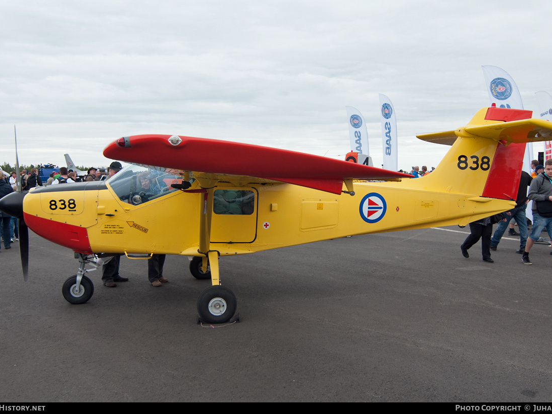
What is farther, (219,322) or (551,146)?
(551,146)

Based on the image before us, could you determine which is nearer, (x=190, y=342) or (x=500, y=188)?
(x=190, y=342)

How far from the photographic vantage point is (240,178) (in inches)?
179

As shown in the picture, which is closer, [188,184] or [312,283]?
[188,184]

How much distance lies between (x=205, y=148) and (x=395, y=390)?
262cm

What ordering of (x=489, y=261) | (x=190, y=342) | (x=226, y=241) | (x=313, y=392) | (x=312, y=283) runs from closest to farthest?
(x=313, y=392) → (x=190, y=342) → (x=226, y=241) → (x=312, y=283) → (x=489, y=261)

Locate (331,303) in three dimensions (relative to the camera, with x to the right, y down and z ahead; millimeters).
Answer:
(786, 1363, 5035)

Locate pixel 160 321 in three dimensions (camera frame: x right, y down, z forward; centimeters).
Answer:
(-141, 141, 446)

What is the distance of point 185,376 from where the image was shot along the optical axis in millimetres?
3200

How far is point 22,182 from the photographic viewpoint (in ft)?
39.8

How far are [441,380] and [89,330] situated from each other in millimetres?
3763

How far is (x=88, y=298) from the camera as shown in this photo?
16.5ft

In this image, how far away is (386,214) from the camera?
17.3 ft

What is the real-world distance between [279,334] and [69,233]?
292 centimetres

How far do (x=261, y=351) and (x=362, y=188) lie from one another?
9.04 feet

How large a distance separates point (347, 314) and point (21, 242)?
441 centimetres

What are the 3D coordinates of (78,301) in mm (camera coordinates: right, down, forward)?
(-2708, 1290, 4988)

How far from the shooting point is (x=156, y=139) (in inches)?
122

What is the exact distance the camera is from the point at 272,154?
3.39 meters

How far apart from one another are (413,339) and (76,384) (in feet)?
10.8

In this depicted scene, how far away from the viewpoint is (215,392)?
2960 mm

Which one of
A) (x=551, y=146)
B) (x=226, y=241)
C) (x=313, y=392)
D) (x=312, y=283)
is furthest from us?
(x=551, y=146)

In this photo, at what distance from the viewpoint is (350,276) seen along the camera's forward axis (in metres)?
6.41
